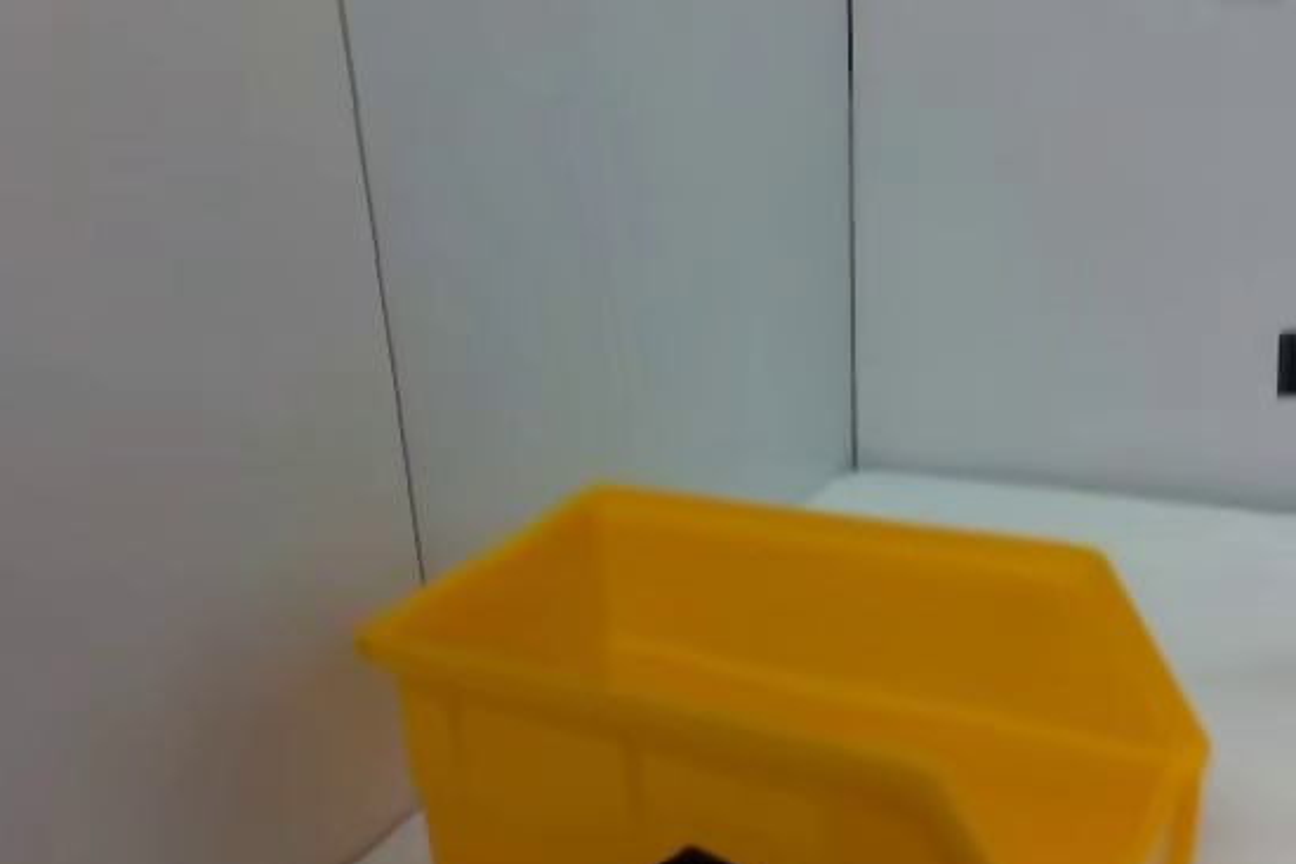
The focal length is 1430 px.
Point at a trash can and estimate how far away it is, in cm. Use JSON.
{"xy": [802, 761], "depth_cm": 36.2}
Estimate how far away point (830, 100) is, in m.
0.789
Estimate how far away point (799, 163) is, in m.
0.769
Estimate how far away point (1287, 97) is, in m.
0.695
